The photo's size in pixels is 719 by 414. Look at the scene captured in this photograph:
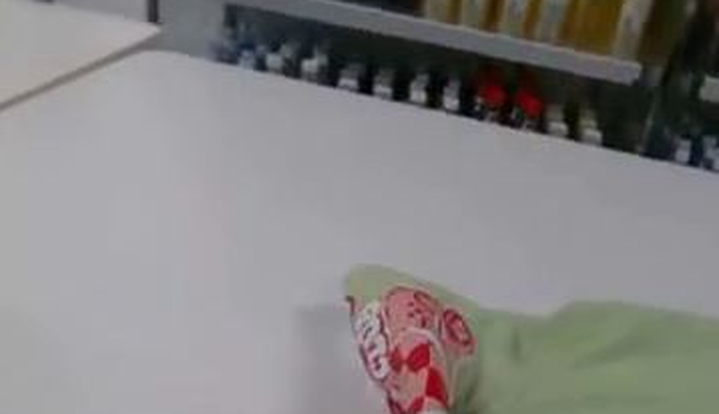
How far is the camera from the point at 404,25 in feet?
4.203

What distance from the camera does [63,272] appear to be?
0.910 ft

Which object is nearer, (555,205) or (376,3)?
(555,205)

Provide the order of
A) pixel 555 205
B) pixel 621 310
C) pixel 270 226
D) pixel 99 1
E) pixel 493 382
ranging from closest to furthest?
pixel 493 382, pixel 621 310, pixel 270 226, pixel 555 205, pixel 99 1

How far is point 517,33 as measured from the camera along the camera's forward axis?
50.56 inches

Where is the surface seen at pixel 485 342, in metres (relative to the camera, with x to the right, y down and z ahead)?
(0.053, 0.058, 0.275)

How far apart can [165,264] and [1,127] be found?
0.172 m

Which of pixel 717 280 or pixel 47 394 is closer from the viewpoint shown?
pixel 47 394

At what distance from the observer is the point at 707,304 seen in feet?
1.095

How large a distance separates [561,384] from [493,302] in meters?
0.057

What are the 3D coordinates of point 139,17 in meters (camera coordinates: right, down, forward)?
(-0.655, -0.561, 2.065)

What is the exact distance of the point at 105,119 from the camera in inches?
16.85

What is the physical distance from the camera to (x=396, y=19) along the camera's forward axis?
127.6cm

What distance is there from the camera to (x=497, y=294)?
314mm

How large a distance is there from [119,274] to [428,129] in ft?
0.940

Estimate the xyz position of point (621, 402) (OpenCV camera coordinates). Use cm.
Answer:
(9.8, 7.3, 23.8)

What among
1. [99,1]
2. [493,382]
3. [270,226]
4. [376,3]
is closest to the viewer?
[493,382]

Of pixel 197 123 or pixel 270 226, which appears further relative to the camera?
pixel 197 123

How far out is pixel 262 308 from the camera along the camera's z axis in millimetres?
276

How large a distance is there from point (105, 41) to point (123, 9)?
162.0 centimetres

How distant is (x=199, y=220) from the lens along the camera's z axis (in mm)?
335

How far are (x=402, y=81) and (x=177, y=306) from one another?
1280 mm

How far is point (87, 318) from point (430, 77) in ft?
4.347
